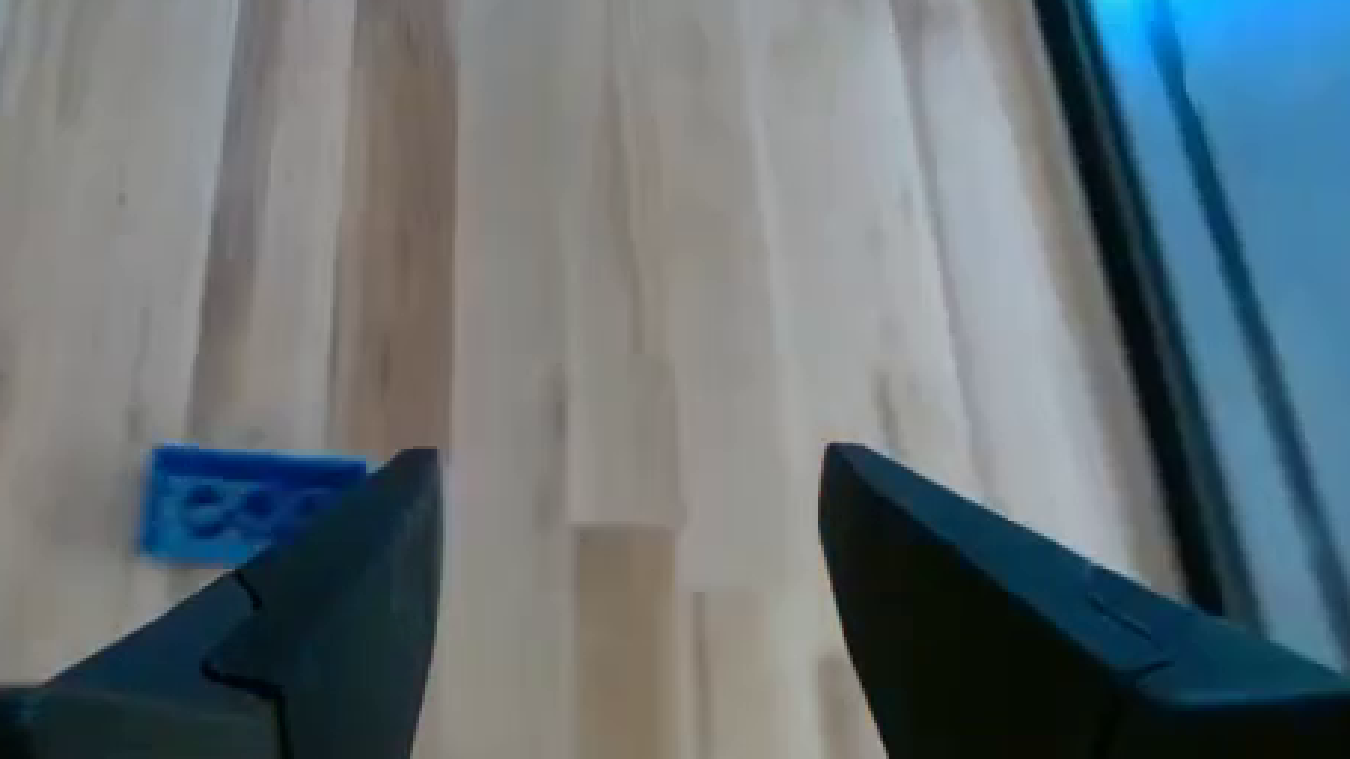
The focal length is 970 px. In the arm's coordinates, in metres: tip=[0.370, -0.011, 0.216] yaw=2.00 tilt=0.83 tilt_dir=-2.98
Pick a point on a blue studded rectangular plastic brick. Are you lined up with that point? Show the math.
Blue studded rectangular plastic brick: at (224, 498)
Going straight down, the gripper lands at: (388, 661)
Offset right in the picture: about -0.055 m
Offset up in the picture: about 0.043 m
Picture right, in the arm's axes = (cos(yaw), sin(yaw)) = (cos(2.00), sin(2.00)) = (-0.416, 0.909)
Picture up, in the arm's axes = (-sin(yaw), cos(yaw)) = (-0.909, -0.416)
Move = offset right * picture right + offset up * picture up = -0.055 * (-0.416, 0.909) + 0.043 * (-0.909, -0.416) = (-0.016, -0.068) m
New position = tip + move = (0.370, -0.011) + (-0.016, -0.068) = (0.354, -0.079) m
Distance to move = sqrt((-0.016)^2 + (-0.068)^2) = 0.070 m
Lined up (within 0.02 m)? 0.070 >= 0.02, so no
